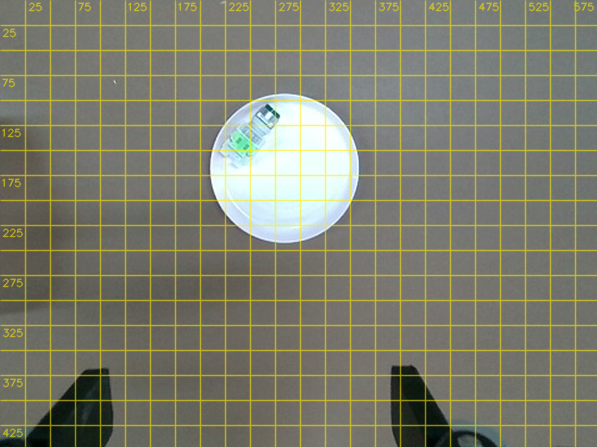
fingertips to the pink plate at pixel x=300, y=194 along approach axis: 45 centimetres
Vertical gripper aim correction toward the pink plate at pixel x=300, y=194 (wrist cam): up
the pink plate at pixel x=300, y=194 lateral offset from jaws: right 4 centimetres
